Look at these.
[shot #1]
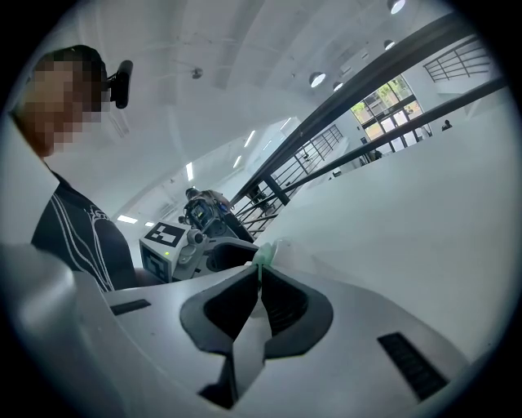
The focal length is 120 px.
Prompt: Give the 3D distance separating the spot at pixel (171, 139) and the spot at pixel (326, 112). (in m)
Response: Roughly 2.60 metres.

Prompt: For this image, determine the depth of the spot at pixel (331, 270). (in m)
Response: Roughly 0.16 metres.

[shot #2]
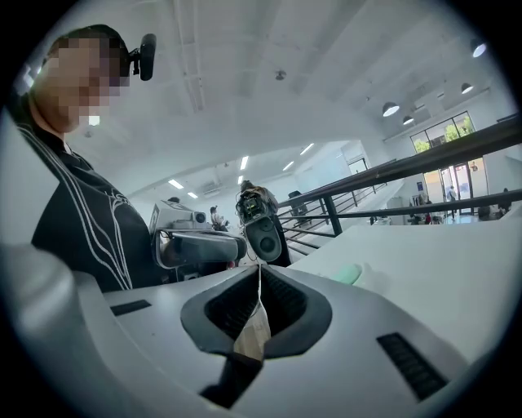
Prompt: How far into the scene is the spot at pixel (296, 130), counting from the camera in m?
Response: Roughly 2.56 metres.

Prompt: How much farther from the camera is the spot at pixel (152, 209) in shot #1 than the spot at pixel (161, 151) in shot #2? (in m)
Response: 1.84 metres.

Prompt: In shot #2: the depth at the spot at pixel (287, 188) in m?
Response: Roughly 5.36 metres.

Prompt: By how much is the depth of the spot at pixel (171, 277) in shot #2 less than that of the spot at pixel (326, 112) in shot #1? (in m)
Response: 0.16 metres.

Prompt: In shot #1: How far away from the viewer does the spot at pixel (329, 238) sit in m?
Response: Roughly 0.22 metres.

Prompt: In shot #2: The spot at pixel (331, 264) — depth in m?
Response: Roughly 0.36 metres.

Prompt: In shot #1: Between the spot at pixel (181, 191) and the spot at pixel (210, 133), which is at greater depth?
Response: The spot at pixel (181, 191).

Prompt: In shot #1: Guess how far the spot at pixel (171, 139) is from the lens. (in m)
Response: Roughly 1.83 metres.

